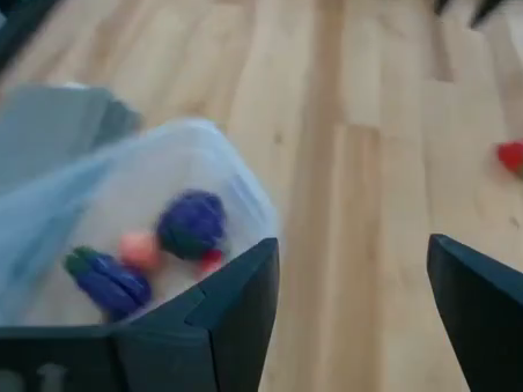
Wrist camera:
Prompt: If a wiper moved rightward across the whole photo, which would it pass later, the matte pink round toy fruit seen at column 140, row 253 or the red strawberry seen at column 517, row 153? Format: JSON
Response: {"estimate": "the red strawberry"}

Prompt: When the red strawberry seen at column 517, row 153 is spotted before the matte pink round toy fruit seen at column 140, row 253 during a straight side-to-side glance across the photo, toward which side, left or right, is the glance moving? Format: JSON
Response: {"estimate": "left"}

